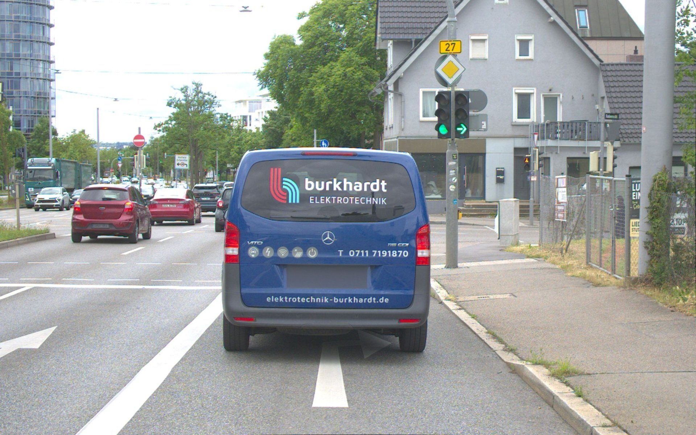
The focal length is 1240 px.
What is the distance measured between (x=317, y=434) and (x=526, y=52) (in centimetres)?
5167

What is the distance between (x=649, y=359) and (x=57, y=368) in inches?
198

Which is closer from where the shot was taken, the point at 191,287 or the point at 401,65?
the point at 191,287

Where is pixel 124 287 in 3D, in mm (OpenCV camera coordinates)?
(-3315, 1110, 18658)

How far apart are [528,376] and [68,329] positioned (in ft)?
18.4

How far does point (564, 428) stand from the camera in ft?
26.5

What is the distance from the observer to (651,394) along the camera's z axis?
868 cm

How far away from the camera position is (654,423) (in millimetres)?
7620

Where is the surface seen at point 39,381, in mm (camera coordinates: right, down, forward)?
(-2394, 1307, 9712)

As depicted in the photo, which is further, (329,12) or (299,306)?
(329,12)

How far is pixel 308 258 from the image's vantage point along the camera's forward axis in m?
10.2

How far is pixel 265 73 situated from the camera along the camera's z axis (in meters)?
77.7

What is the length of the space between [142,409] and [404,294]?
2.64m

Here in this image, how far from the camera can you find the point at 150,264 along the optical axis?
24102 millimetres

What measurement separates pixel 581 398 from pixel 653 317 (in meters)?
5.38

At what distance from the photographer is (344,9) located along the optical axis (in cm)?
7544

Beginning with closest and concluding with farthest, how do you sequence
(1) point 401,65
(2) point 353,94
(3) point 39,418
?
1. (3) point 39,418
2. (1) point 401,65
3. (2) point 353,94

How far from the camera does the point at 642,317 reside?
13.6 m

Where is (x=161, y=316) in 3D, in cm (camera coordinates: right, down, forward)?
(-222, 124, 1502)

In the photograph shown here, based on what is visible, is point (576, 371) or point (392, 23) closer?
point (576, 371)

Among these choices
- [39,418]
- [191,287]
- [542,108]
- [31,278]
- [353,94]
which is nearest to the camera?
[39,418]

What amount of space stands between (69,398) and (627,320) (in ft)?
22.0

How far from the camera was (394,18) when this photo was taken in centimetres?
6121
